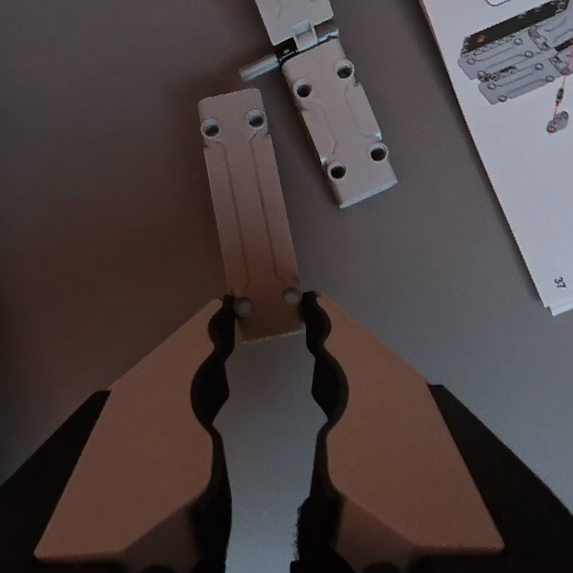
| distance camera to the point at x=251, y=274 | 148 millimeters |
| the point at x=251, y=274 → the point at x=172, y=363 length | 55 millimeters |
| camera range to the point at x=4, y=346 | 174 millimeters |
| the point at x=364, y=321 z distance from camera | 165 millimeters |
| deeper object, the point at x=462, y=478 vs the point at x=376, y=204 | The point at x=376, y=204 |
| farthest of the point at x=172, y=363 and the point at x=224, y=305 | The point at x=224, y=305 |
